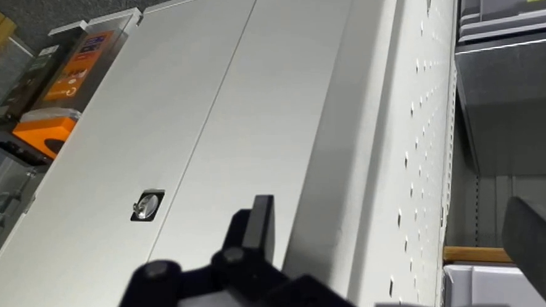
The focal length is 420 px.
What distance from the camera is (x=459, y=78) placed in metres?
1.069

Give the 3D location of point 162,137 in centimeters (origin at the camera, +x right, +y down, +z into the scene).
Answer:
(-33.7, -4.8, 133.2)

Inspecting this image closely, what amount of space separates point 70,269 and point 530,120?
1332 mm

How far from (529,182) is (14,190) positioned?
7.413ft

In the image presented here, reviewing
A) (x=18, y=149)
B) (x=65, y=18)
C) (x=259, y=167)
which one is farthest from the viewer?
(x=65, y=18)

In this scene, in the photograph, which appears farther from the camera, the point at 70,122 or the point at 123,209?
the point at 70,122

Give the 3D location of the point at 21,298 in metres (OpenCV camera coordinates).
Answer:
(-0.698, 0.407, 1.231)

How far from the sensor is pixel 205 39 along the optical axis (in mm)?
1555

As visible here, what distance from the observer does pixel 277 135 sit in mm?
1090

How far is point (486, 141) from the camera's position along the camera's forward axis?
4.093 ft

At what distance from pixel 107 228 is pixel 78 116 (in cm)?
66.3

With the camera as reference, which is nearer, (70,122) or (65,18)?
(70,122)

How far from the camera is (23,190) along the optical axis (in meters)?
2.121

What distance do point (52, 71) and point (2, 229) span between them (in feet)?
2.505

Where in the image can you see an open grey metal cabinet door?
[371, 122]

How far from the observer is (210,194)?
3.574 ft

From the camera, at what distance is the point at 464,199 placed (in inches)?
52.52

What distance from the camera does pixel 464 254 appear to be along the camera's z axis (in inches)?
27.94
